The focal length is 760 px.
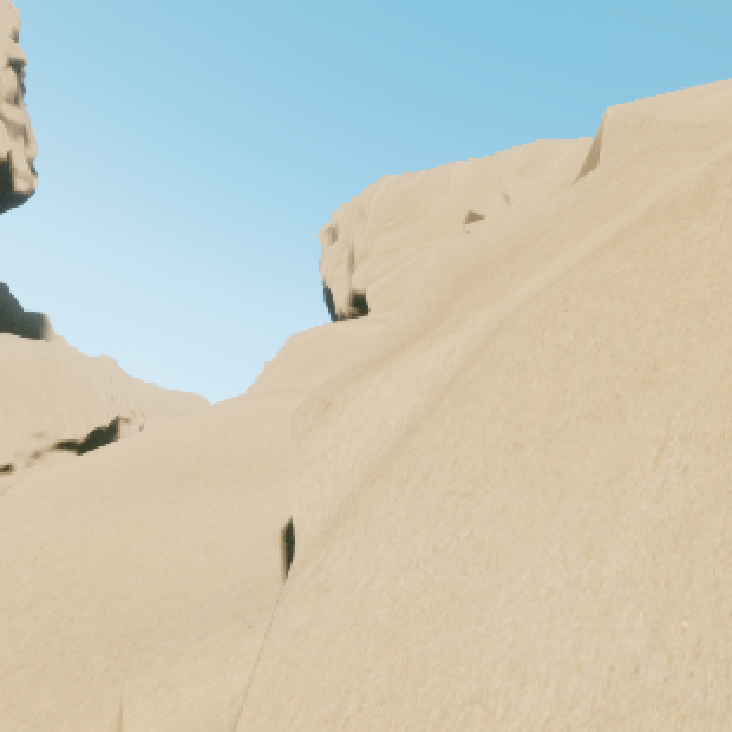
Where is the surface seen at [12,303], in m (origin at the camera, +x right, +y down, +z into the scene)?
(-34.24, -6.23, 79.77)

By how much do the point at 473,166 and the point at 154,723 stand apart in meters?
26.3

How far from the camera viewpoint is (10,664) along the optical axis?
2.98 meters

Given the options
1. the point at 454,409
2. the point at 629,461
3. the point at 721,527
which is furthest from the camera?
the point at 454,409

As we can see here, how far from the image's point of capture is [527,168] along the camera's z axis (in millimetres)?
24938

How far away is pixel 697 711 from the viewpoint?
1390 millimetres

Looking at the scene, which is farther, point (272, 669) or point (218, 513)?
point (218, 513)

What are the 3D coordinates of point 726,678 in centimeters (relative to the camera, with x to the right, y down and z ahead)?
(71, 61, 141)

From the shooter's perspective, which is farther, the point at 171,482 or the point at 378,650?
the point at 171,482

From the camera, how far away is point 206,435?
4.33 m

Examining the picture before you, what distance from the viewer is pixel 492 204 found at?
17855 millimetres

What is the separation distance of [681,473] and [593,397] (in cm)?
42

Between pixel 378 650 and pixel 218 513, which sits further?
pixel 218 513

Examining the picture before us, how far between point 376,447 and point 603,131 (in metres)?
3.41

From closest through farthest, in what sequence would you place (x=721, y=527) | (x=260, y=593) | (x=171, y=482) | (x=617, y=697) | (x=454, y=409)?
1. (x=617, y=697)
2. (x=721, y=527)
3. (x=454, y=409)
4. (x=260, y=593)
5. (x=171, y=482)

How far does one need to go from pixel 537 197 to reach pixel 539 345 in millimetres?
3886

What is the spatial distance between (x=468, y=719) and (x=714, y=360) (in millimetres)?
1104

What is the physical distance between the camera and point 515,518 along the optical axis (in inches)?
75.7

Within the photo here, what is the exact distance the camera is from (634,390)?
2054 mm

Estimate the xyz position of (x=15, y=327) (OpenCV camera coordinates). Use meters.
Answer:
(-33.90, -3.87, 79.49)

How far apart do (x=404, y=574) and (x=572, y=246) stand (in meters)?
1.57

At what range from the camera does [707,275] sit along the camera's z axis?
7.45 feet

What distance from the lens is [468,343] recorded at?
2730mm
